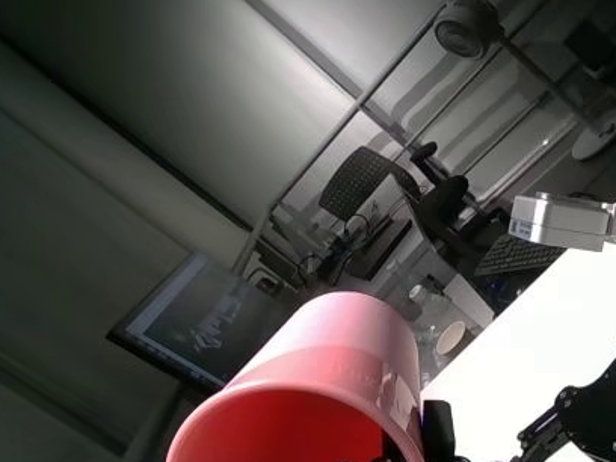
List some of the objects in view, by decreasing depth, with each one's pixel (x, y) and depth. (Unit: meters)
1. black office chair: [421, 156], 3.076 m
2. black keyboard: [509, 254], 1.404 m
3. computer monitor: [204, 322], 1.196 m
4. paper cup: [458, 335], 1.096 m

